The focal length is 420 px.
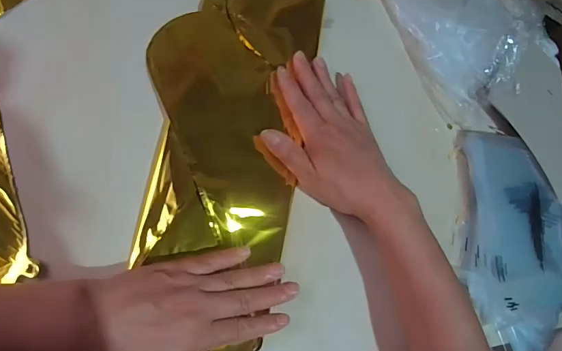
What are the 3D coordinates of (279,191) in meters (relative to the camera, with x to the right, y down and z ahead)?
(-0.001, 0.015, 0.375)

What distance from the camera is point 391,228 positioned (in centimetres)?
34.3

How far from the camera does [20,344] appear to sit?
0.227 meters

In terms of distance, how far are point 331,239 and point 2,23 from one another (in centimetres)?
38.0

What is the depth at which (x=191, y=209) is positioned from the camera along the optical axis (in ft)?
1.109

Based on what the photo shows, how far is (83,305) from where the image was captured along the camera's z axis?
250mm

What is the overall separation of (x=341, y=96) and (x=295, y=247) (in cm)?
16.1

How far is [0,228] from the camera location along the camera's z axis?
278mm

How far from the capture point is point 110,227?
315 mm

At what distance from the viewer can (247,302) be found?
31.2 cm

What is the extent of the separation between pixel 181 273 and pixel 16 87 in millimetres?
223

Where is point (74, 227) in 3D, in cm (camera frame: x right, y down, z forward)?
(-16.4, 3.8, 30.4)

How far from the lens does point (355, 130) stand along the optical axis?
0.384 meters

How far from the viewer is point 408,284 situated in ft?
1.114

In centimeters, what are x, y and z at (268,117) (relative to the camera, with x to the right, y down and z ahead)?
(-1.2, -5.5, 39.4)
